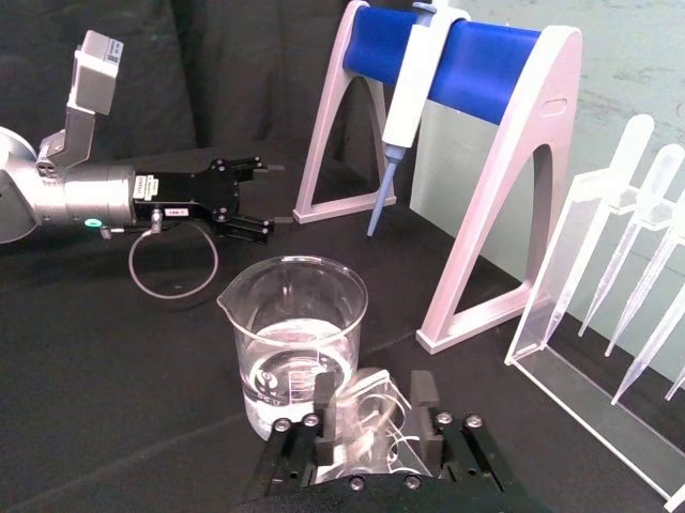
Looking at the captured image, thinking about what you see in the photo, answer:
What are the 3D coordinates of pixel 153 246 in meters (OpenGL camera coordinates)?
(-0.234, 0.014, -0.523)

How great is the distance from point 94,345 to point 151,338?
1.95 inches

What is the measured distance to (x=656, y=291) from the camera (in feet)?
2.14

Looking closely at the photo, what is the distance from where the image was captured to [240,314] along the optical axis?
0.29 metres

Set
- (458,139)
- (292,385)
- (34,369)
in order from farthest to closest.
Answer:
(458,139), (34,369), (292,385)

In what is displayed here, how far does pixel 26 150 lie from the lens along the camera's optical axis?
39.1cm

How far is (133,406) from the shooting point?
1.113 ft

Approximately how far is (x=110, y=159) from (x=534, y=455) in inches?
30.78

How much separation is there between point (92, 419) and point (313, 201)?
41.6 centimetres

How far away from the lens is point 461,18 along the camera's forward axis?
1.183 feet

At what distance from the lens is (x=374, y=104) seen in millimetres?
558

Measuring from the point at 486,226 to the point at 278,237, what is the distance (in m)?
0.30

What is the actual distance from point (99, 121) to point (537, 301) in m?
0.73

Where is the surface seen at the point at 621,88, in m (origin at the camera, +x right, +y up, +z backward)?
(0.412, 0.250, -0.615)

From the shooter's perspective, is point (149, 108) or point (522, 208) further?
point (522, 208)

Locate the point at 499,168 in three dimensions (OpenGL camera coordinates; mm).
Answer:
(120, 68, -320)

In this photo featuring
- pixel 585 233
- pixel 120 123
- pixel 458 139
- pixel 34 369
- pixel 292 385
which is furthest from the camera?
pixel 458 139

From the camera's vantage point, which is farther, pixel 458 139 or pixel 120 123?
pixel 458 139

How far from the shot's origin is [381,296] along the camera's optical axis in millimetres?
475

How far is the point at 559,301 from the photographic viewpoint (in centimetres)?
35.1

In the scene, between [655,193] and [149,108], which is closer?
[655,193]

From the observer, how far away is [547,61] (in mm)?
287

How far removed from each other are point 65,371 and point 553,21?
812 millimetres
